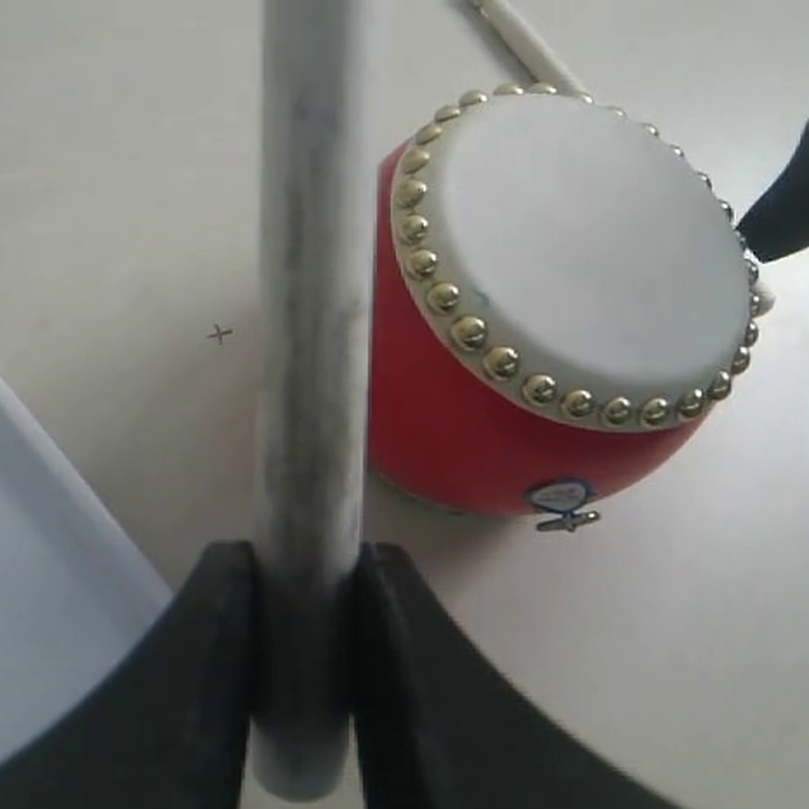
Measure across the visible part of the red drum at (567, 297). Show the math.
Actual span ≈ 14.2 cm
Edges: (559, 529), (575, 95)
Span in the image = √((575 − 559)² + (529 − 95)²) = 434 px
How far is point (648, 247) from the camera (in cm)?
26.0
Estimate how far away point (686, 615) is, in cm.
32.9
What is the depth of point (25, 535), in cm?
27.5
